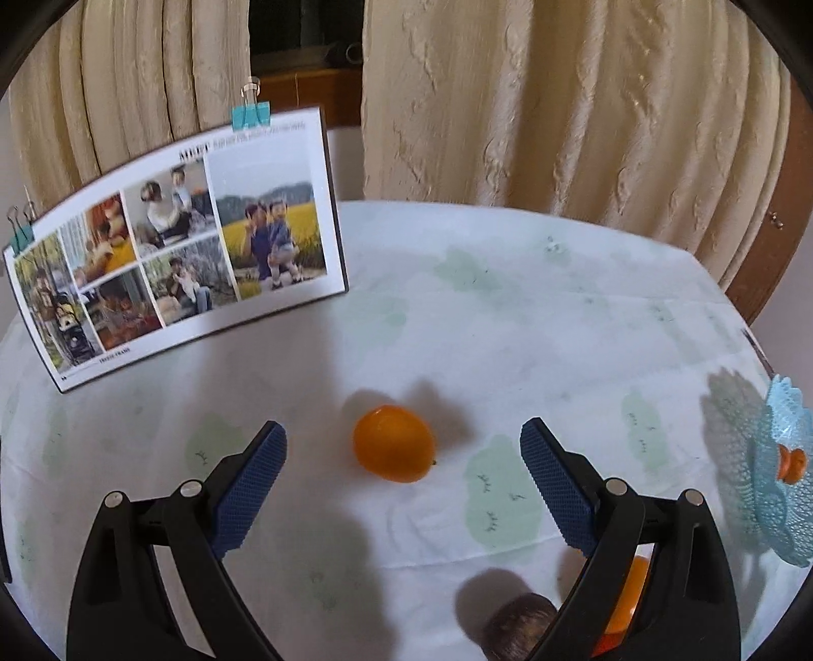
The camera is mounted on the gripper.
Determine whether the orange @ (x=394, y=444) is narrower than 2.2 centimeters. Answer yes or no.
no
